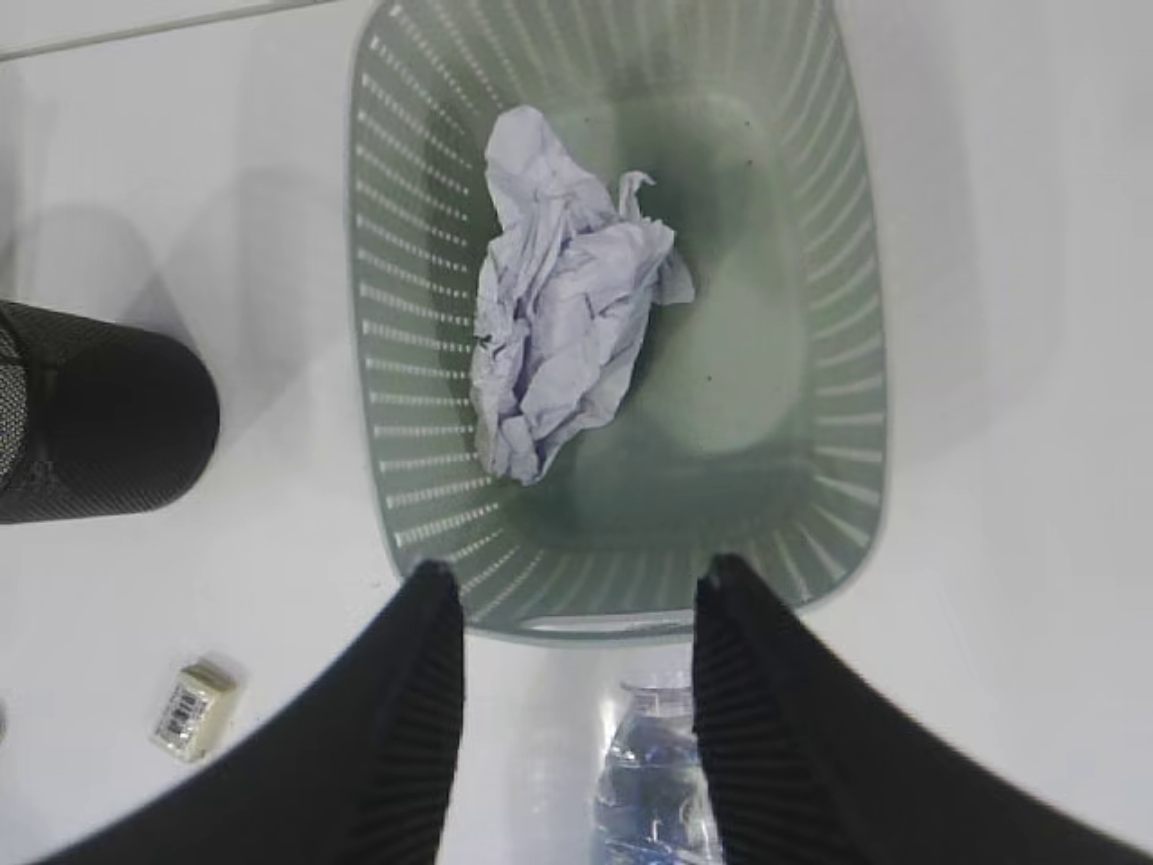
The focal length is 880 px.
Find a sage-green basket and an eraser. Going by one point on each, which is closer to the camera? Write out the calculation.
Sage-green basket: at (849, 361), depth: about 28.5 cm
Eraser: at (195, 707), depth: about 36.2 cm
Depths: 28.5 < 36.2
Answer: sage-green basket
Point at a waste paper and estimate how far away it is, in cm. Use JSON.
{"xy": [557, 318], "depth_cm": 31.1}
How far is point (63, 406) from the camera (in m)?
0.291
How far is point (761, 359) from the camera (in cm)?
33.7
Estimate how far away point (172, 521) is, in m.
0.383
